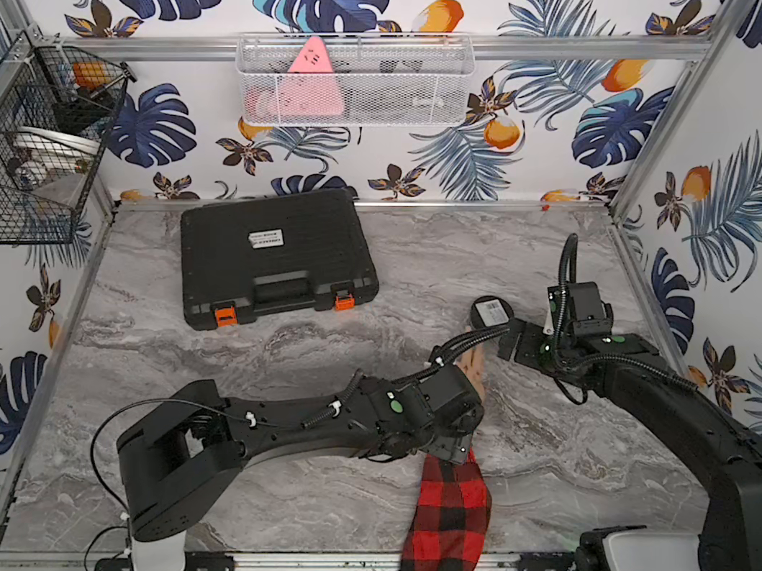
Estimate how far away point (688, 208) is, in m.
1.032
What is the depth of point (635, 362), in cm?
57.6
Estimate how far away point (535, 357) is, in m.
0.811
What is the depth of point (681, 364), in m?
1.041
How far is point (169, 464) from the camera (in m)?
0.484
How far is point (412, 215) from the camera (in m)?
1.228
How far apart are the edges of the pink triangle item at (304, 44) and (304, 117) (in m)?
0.119
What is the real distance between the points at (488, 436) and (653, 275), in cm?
56.7
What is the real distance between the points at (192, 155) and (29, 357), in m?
0.519
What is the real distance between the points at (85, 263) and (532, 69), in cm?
100.7
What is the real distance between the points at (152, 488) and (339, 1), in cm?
79.1
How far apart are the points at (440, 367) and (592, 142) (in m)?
0.759
